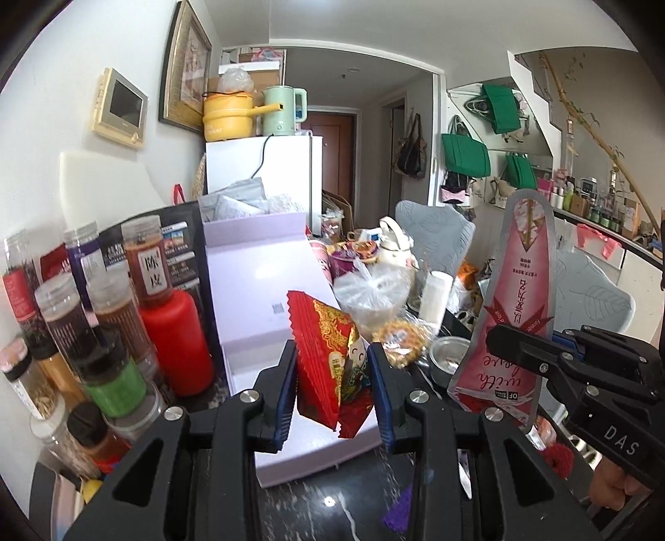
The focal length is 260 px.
Comparing the spot at pixel (464, 425) with the spot at pixel (207, 168), the object at greater depth is the spot at pixel (207, 168).
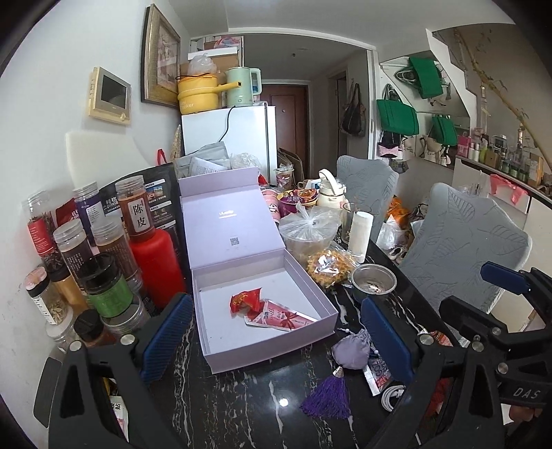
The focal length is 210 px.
Comparing the spot at pixel (131, 199) with the spot at pixel (437, 126), the object at greater depth is the spot at pixel (437, 126).
